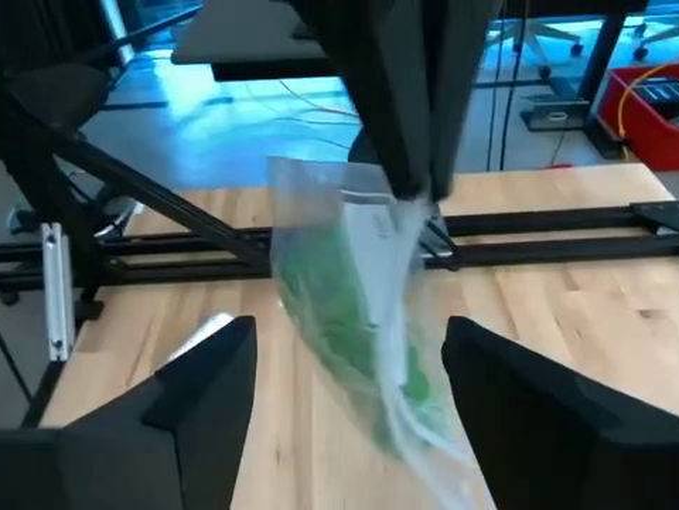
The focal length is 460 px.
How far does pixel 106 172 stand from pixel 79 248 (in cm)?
12.4

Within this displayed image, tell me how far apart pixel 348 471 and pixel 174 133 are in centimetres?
228.5

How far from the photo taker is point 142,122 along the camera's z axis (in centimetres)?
244.7

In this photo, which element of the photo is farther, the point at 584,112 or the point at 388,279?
the point at 584,112

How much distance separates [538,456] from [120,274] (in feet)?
1.875

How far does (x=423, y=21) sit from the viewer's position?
102mm

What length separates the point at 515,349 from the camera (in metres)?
0.088

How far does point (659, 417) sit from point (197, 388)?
65mm

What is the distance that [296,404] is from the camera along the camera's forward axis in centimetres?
44.3

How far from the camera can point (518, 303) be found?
20.61 inches

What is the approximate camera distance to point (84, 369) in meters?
0.477

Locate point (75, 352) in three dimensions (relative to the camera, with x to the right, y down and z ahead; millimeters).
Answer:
(-296, 109, 493)

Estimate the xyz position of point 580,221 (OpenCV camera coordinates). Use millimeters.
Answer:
(303, -42, 595)

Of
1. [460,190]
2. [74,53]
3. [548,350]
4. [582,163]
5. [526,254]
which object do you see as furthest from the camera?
[74,53]

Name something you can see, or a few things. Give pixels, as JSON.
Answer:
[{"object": "clear bag", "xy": [367, 303]}]

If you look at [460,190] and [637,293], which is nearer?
[637,293]

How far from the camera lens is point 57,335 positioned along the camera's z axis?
49.0 centimetres

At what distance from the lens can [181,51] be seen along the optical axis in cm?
72.9
